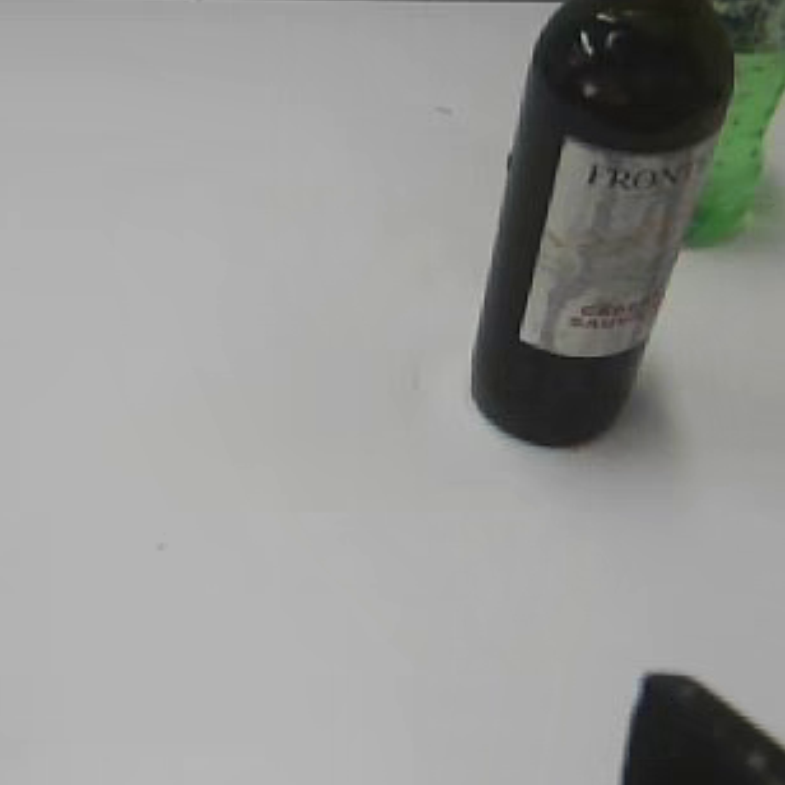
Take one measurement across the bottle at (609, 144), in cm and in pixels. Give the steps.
Physical size ≈ 5.5 cm
Endpoints: (521, 122), (704, 168)
Size in pixels = √((704 - 521)² + (168 - 122)²) = 189 px
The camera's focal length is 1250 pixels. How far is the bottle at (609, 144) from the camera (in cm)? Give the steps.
Depth = focal length × physical size / size in pixels = 1250 × 5.5 / 189 = 36.4 cm
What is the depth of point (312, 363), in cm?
47.9
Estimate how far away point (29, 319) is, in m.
0.492
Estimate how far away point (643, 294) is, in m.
0.402
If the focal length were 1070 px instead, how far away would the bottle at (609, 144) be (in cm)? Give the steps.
Depth = focal length × physical size / size in pixels = 1070 × 5.5 / 189 = 31.1 cm
